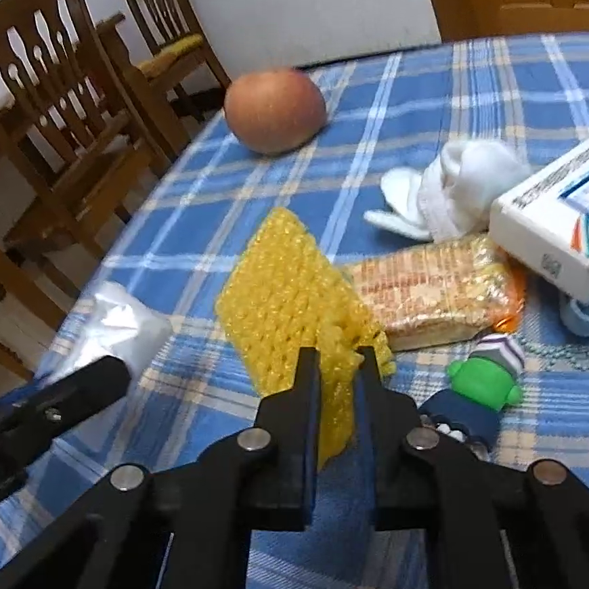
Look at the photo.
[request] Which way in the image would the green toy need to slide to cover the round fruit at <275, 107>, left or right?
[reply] left
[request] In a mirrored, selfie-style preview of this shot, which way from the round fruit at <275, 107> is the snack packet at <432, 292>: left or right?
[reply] left
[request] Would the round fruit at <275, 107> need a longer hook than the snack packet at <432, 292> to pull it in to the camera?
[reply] yes
